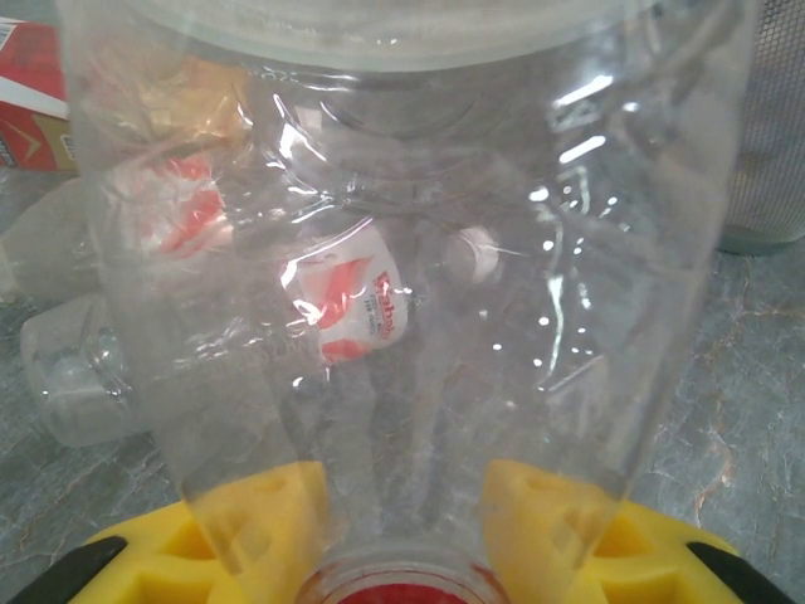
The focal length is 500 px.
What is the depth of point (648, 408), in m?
0.30
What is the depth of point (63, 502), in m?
0.21
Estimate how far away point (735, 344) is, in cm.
34.4
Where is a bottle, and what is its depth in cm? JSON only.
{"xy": [48, 261], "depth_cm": 21.7}
